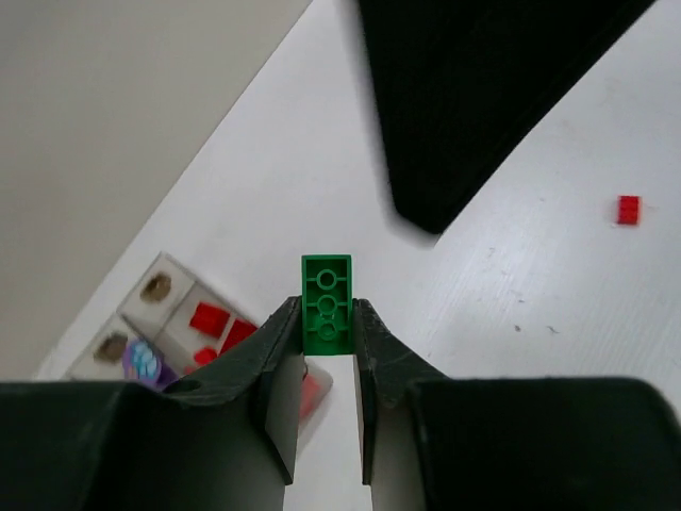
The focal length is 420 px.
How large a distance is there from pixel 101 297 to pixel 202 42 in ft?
1.188

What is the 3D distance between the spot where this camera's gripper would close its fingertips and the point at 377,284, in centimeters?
27.3

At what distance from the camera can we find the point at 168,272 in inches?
18.50

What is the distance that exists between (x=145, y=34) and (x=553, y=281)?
0.514 m

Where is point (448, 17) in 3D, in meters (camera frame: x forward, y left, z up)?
(0.075, -0.019, 0.044)

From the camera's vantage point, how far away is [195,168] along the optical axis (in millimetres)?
592

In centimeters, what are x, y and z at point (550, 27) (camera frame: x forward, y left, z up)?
(7.2, -3.6, 4.1)

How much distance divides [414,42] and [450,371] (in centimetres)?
32.5

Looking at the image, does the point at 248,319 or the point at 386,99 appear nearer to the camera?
the point at 386,99

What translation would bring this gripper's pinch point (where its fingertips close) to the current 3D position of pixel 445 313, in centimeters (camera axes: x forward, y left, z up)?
(23.3, -9.9, -3.2)

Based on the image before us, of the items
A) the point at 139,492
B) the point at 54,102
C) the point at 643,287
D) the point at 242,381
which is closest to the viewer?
the point at 139,492

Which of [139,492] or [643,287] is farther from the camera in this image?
[643,287]

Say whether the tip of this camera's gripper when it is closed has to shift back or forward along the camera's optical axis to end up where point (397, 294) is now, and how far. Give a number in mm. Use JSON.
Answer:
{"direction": "forward", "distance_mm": 258}

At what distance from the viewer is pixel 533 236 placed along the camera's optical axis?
383 millimetres

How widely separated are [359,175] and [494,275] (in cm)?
19.4

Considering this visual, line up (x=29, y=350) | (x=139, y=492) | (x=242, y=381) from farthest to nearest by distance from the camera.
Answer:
(x=29, y=350) > (x=242, y=381) > (x=139, y=492)

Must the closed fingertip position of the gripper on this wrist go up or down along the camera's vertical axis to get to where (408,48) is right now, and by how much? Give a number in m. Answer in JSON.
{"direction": "up", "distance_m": 0.057}

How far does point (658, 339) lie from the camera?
0.317 meters

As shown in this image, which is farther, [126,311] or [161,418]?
[126,311]

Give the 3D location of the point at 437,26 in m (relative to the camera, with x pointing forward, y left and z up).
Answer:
(0.076, -0.017, 0.043)

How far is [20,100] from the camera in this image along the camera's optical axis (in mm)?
411

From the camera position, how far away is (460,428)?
3.1cm

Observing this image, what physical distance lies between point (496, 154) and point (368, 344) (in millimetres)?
50

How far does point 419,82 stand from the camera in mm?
81

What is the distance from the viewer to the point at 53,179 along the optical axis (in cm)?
46.3

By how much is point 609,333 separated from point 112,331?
0.476m

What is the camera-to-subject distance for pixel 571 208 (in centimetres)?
38.1
